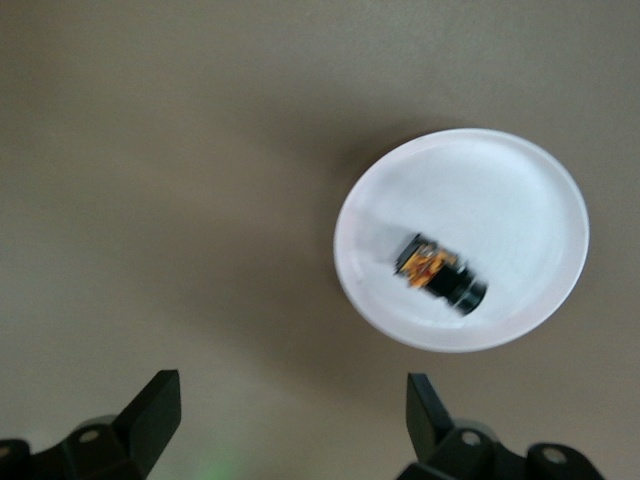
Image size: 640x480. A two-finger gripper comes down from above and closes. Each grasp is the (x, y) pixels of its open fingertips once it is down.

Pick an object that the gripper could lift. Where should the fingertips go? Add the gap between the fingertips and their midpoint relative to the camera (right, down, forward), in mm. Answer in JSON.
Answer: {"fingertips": [[420, 293], [460, 241]], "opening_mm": 55, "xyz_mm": [94, 22, 310]}

